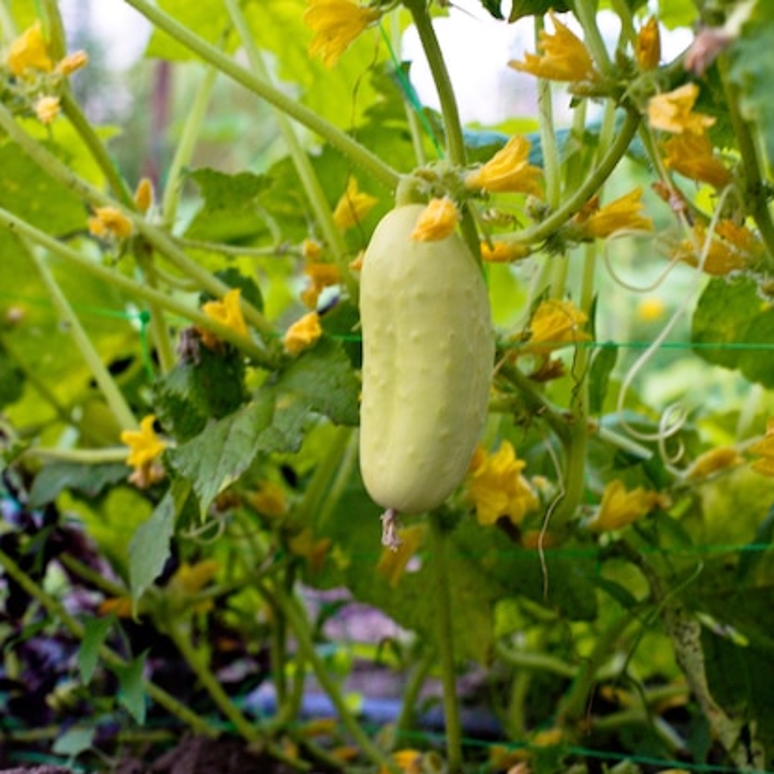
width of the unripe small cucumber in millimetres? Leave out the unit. 42
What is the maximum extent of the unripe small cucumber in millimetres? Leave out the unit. 102
